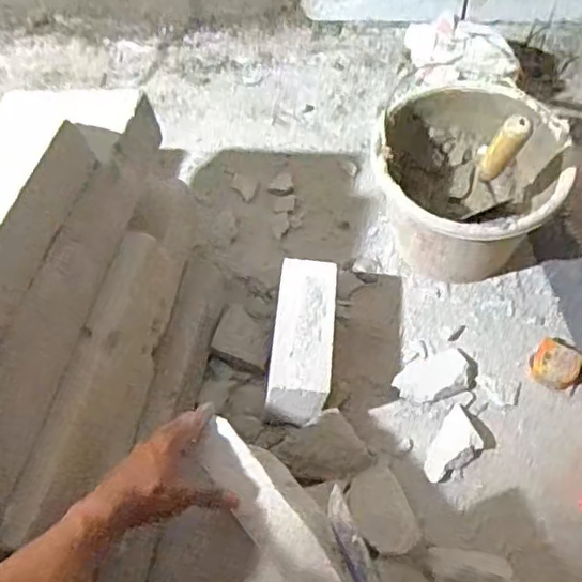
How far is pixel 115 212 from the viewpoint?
74.1 centimetres

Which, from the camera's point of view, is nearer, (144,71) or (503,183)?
(503,183)

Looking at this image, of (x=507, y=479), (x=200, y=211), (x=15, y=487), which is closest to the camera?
(x=15, y=487)

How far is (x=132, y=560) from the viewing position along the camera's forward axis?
705mm

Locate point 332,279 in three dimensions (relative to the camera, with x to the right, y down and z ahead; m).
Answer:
(0.056, -0.014, 0.867)

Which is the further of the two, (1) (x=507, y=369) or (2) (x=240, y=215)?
(2) (x=240, y=215)

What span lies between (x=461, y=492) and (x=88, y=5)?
1226 mm

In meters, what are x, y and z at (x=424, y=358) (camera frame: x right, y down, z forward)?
(0.191, 0.098, 0.904)

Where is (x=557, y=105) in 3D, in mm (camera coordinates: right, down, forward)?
(487, -337, 1176)

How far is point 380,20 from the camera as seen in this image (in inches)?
50.17

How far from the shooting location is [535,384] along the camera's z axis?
863 millimetres

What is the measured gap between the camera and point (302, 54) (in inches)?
51.16

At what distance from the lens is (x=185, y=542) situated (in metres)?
0.738

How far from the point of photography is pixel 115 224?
0.740 m

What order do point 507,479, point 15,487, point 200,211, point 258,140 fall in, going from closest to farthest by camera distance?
point 15,487, point 507,479, point 200,211, point 258,140

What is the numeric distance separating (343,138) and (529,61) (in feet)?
1.230

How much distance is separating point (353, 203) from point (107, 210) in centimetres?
46.8

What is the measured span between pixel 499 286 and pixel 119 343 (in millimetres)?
579

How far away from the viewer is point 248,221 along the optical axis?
1.076 m

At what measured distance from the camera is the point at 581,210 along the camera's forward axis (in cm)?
99.6

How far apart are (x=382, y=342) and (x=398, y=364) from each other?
4.5cm

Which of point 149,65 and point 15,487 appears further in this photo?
point 149,65

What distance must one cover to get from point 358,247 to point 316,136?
10.62 inches
